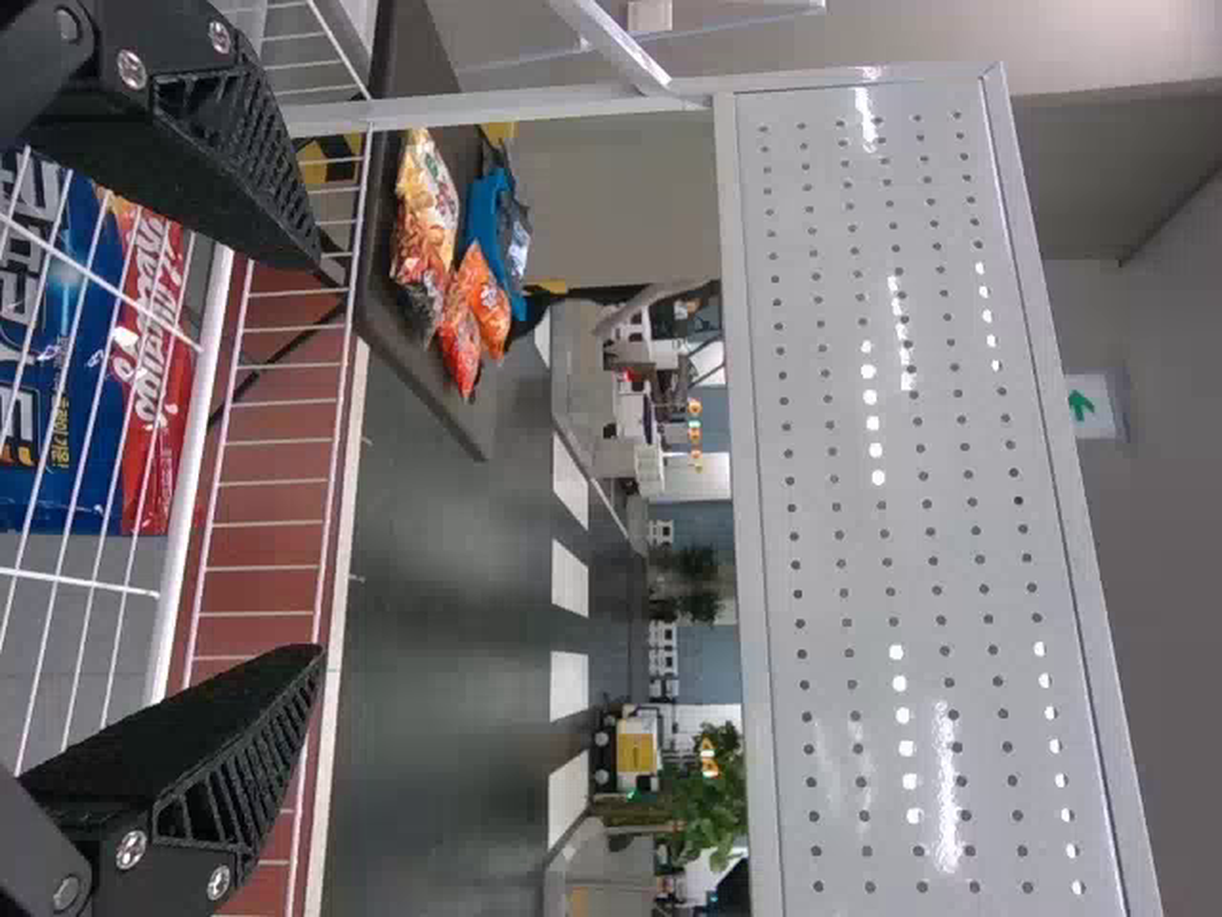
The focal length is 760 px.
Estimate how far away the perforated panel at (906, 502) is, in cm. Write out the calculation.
Actual size ≈ 19.1 cm
Opposite edges: (736, 514), (1080, 491)
Size in pixels = √((1080 - 736)² + (514 - 491)²) = 345 px
Distance from the camera = focal length × actual size / size in pixels = 760 × 19.1 / 345 = 42.1 cm
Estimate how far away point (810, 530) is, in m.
0.423
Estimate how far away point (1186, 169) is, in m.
1.958
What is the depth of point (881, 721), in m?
0.391
